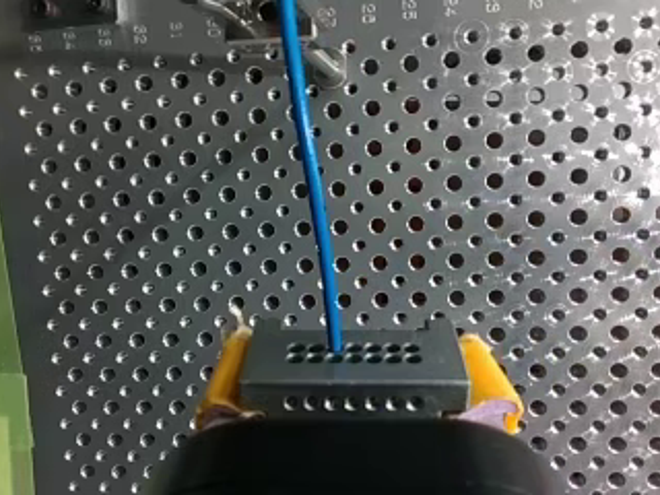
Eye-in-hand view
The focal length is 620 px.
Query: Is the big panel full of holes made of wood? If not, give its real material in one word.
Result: Metal
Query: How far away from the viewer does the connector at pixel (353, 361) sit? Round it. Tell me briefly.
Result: 11 cm, roughly.
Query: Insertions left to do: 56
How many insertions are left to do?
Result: There are 56 insertions left to do.
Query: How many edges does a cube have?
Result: Twelve edges
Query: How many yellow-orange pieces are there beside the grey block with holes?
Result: There are two yellow-orange pieces, one on each side.
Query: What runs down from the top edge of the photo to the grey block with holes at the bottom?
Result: A blue cable
